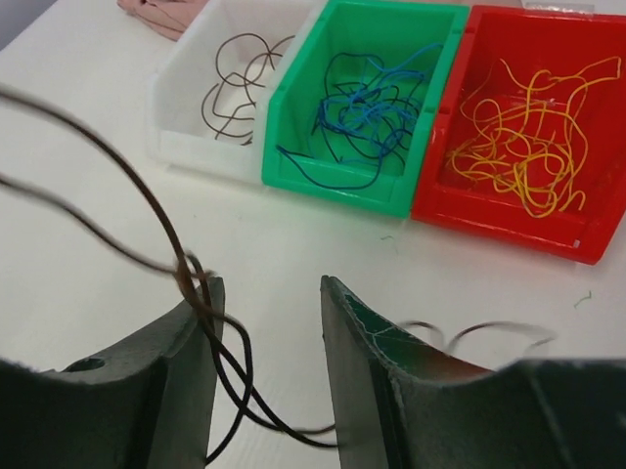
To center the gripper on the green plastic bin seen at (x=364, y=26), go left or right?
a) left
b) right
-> b
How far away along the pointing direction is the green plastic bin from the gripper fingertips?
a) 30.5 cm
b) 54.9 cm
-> a
